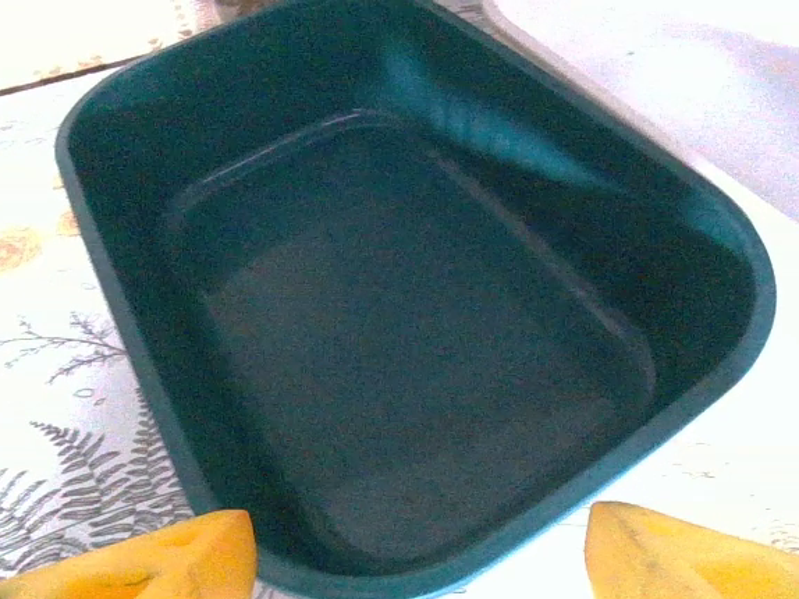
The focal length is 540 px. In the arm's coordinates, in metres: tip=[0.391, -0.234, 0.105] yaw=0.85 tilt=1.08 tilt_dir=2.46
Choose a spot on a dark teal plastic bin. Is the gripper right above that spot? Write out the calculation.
Dark teal plastic bin: at (418, 296)
Where the gripper would land: (426, 559)
Error right in the image ≈ -0.004 m
Error up in the image ≈ 0.116 m
Image right, in the arm's axes = (cos(yaw), sin(yaw)) = (cos(0.85), sin(0.85)) = (0.660, 0.751)
Image up, in the arm's axes = (-sin(yaw), cos(yaw)) = (-0.751, 0.660)
Move = error right × image right + error up × image up = -0.004 × (0.660, 0.751) + 0.116 × (-0.751, 0.660) = (-0.090, 0.074) m
Target = tip + move = (0.391, -0.234) + (-0.090, 0.074) = (0.301, -0.160) m
Distance to move = √((-0.090)² + 0.074²) = 0.117 m
Lined up (within 0.02 m)? 0.117 ≥ 0.02, so no
